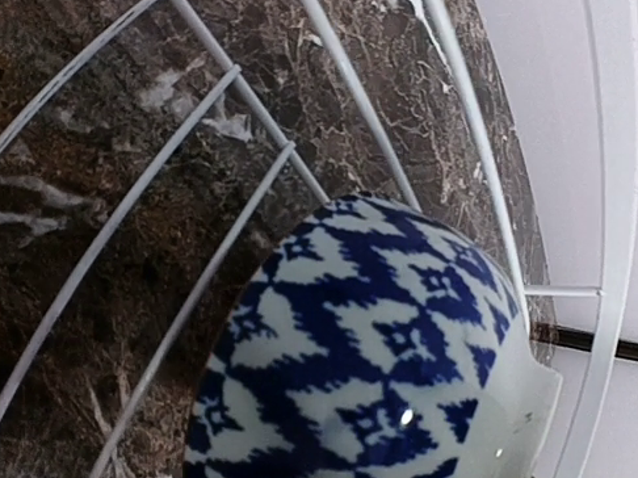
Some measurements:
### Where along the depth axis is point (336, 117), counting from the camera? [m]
0.185 m.

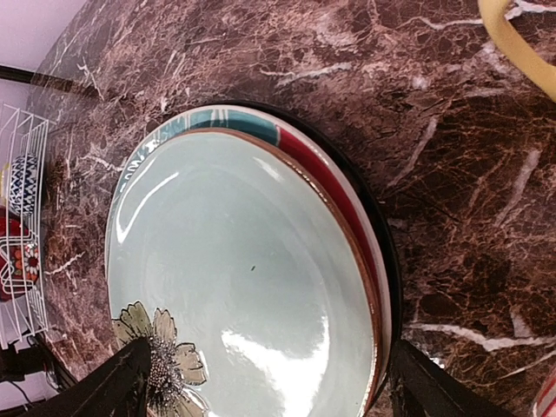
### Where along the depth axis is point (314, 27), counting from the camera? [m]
0.157 m.

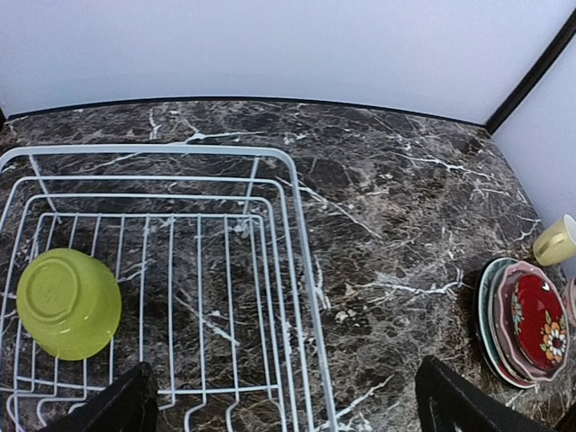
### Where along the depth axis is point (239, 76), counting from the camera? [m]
0.487 m.

